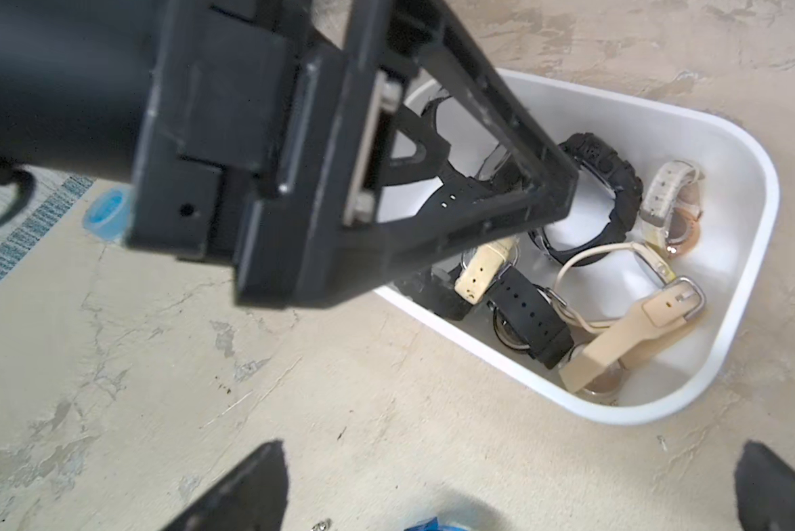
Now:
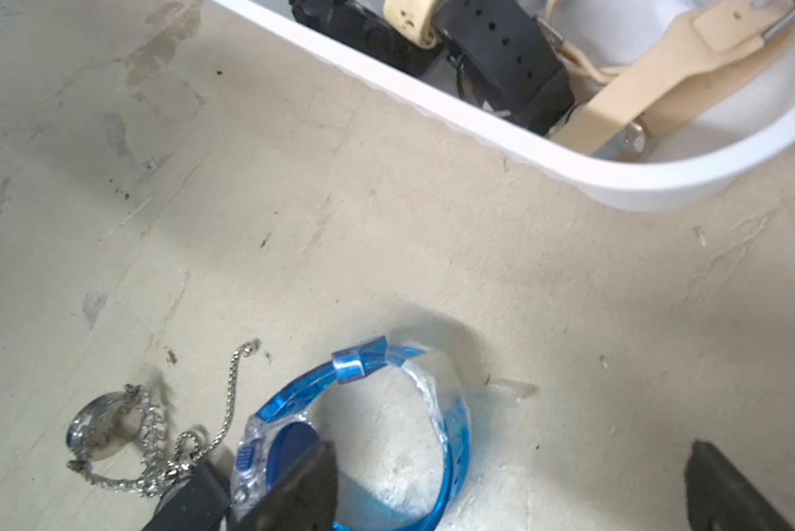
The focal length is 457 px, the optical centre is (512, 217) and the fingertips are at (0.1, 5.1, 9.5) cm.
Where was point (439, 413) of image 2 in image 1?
out of view
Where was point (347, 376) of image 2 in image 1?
out of view
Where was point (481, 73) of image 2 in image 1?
[515, 331]
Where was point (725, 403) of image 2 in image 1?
out of view
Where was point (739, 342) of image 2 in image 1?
[693, 527]
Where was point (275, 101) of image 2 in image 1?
[355, 322]
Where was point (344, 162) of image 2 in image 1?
[406, 373]
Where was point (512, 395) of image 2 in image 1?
out of view
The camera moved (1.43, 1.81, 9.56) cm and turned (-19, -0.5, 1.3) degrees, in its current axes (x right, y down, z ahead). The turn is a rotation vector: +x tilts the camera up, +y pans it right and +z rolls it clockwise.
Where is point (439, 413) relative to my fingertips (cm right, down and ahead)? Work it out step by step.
Match in image 1: out of view, so can't triangulate
Estimated depth ≈ 14.9 cm
Right of the camera ≈ -2.4 cm
Down from the camera ≈ 6.0 cm
From the fingertips = (right, down, depth) − fingertips = (-2.4, 6.0, 14.9) − (0.1, 5.1, 9.5) = (-2.5, 0.9, 5.4) cm
Is that point where the fingertips would close? no
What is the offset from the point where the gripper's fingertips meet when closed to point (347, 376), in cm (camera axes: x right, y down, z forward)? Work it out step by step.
Match in image 1: out of view, so can't triangulate
Estimated depth ≈ 15.6 cm
Right of the camera ≈ -5.6 cm
Down from the camera ≈ 5.1 cm
From the fingertips = (right, down, depth) − fingertips = (-5.6, 5.1, 15.6) − (0.1, 5.1, 9.5) = (-5.7, 0.0, 6.1) cm
Is that point where the fingertips would close? no
